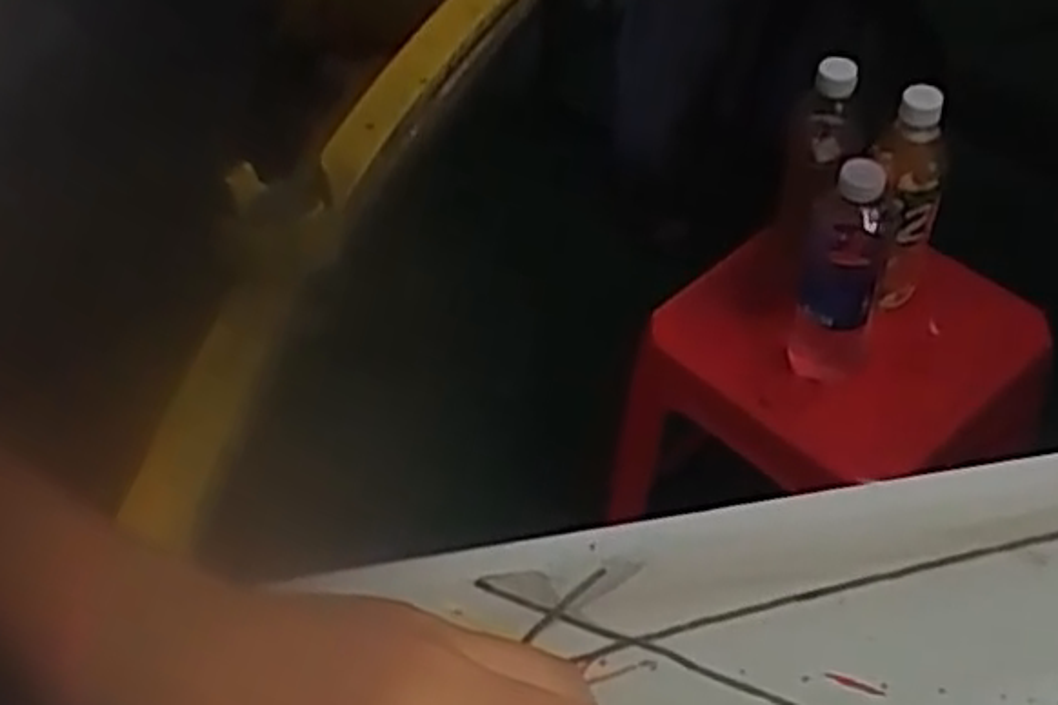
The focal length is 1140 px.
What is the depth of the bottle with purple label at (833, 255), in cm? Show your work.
Endpoints: (865, 156), (815, 380)
Real size ≈ 18.0 cm
Apparent size = √((865 - 815)² + (380 - 156)²) = 230 px
Distance = focal length · real size / apparent size = 1140 · 18.0 / 230 = 89.2 cm
